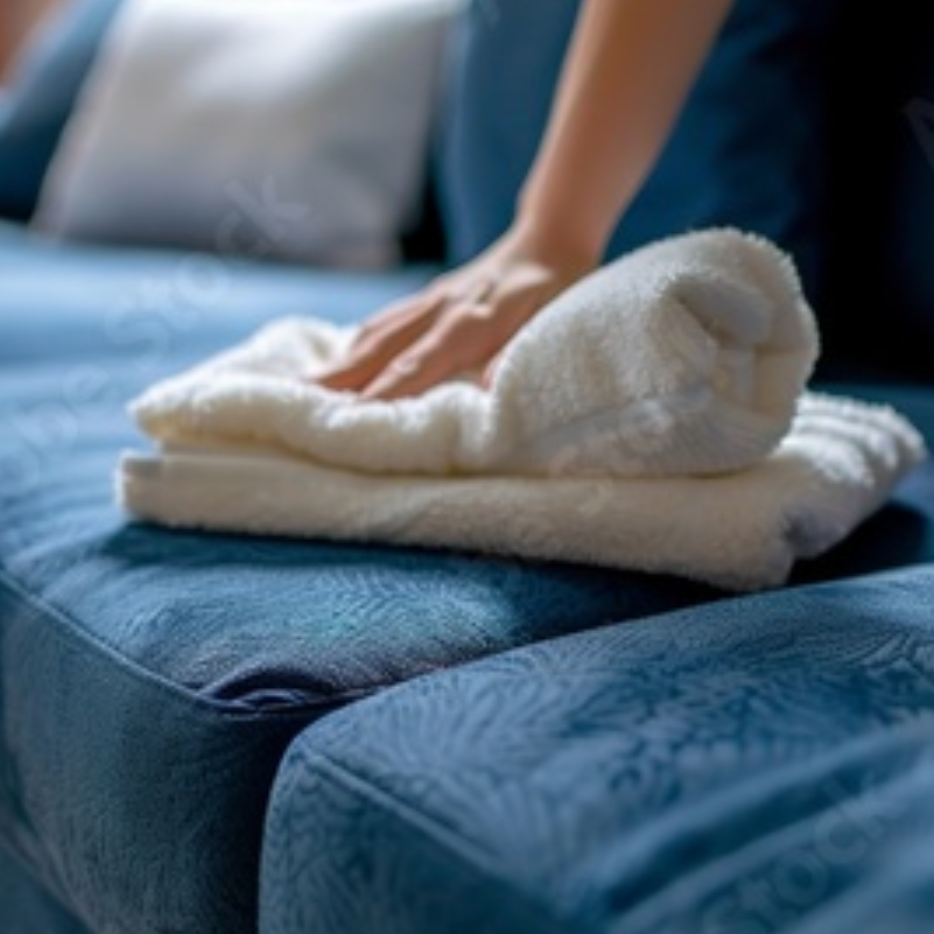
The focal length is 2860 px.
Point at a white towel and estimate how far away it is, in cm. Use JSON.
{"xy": [554, 435], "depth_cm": 146.8}
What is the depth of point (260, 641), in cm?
135.8
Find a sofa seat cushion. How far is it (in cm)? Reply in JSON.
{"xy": [117, 648], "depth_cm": 139.8}
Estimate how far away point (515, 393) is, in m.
1.473
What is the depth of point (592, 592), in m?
1.445
